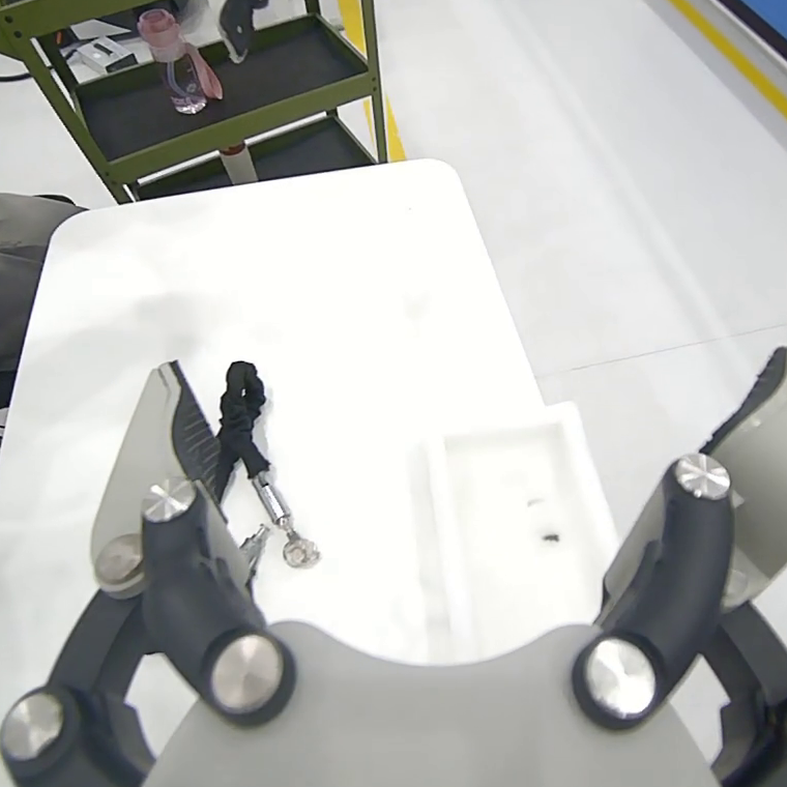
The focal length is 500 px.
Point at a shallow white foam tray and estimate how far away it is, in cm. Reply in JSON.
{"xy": [524, 524], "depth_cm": 47.6}
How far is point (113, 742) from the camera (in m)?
0.064
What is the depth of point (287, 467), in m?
0.515
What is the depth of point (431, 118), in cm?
182.8
